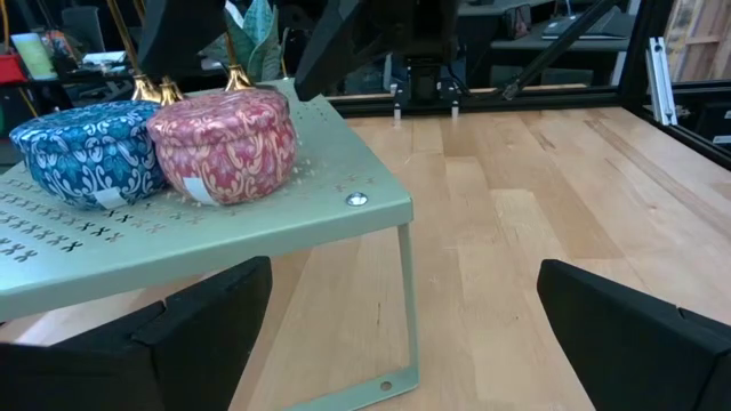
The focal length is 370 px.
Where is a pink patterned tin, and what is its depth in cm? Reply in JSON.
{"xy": [224, 136], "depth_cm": 14.7}
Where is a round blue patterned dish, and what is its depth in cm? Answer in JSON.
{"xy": [85, 146], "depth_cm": 15.5}
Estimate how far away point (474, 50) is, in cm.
107.1
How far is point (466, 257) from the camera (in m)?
0.345
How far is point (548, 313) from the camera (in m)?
0.101
